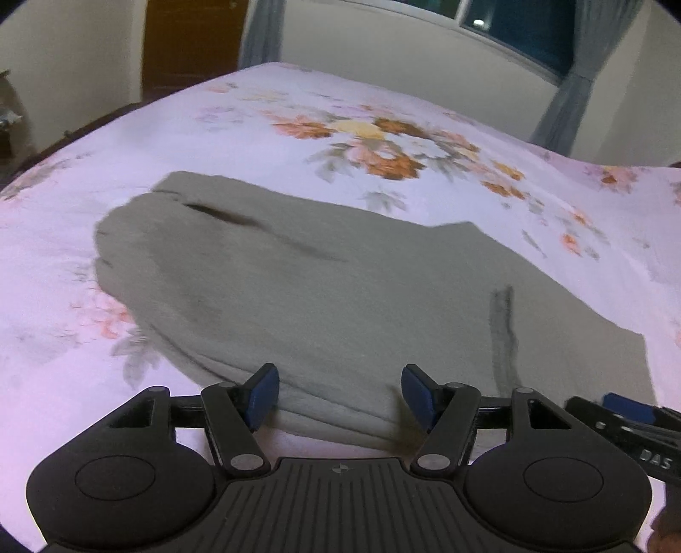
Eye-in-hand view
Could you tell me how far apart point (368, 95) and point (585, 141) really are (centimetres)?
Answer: 167.7
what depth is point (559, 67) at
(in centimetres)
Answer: 121.8
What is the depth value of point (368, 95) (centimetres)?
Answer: 83.4
